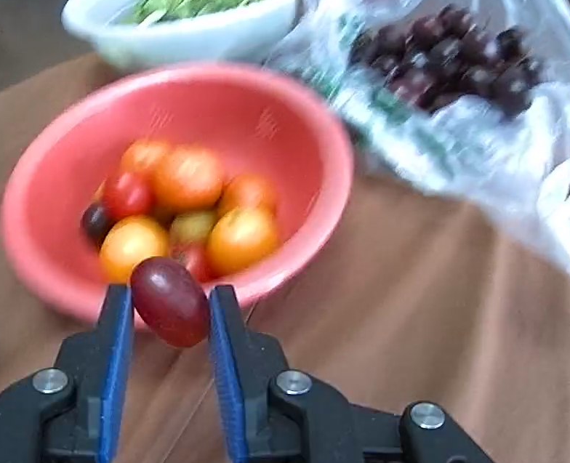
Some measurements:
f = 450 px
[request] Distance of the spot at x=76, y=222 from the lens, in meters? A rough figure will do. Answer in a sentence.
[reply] The distance from the camera to the spot at x=76, y=222 is 0.26 meters.
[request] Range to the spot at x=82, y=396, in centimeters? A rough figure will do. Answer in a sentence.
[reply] Seen from the camera, the spot at x=82, y=396 lies at a depth of 7 centimeters.
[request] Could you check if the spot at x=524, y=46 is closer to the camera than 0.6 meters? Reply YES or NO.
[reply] YES
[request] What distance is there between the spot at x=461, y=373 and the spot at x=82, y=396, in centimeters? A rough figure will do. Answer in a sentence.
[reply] Going straight from the spot at x=461, y=373 to the spot at x=82, y=396 covers 19 centimeters.
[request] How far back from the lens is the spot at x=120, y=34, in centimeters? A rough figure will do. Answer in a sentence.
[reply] The camera sees the spot at x=120, y=34 at a depth of 29 centimeters.
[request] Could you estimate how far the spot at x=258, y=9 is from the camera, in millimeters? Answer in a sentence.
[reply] The depth of the spot at x=258, y=9 is 297 millimeters.
